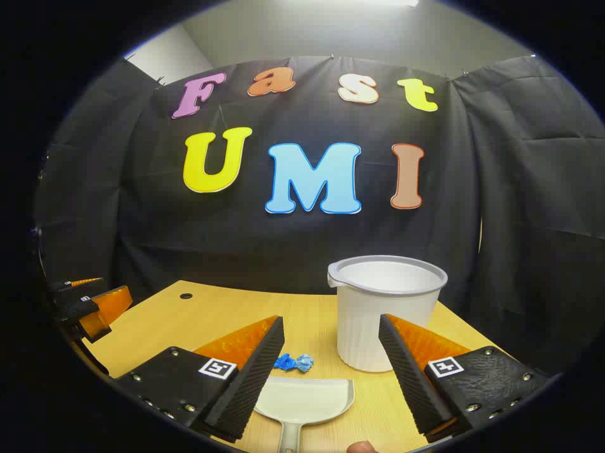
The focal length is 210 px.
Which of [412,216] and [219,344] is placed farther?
[412,216]

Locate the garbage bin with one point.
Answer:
[384,306]

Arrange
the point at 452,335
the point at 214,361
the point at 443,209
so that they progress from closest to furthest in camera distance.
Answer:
1. the point at 214,361
2. the point at 452,335
3. the point at 443,209

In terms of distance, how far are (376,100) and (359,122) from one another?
0.469 ft

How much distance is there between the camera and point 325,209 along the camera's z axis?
0.622 metres

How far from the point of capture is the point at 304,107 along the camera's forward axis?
2.016ft

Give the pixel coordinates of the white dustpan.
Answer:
(302, 402)

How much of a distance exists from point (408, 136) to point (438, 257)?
0.486m

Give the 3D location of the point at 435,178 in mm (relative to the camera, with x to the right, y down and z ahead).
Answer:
(440, -199, 584)

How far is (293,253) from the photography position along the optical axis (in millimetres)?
647

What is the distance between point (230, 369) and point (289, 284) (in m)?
0.613

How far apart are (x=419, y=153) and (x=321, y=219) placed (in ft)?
1.389

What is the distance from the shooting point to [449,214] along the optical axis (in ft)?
1.899

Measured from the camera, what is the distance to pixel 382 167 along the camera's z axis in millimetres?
598

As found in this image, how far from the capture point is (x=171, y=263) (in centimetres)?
69.9

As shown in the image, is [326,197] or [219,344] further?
[326,197]

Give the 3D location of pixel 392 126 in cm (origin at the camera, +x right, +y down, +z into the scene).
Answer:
(29.5, -40.1, 59.1)

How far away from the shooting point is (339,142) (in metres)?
0.611

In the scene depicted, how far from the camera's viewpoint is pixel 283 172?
0.624 metres

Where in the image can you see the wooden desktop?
[209, 314]
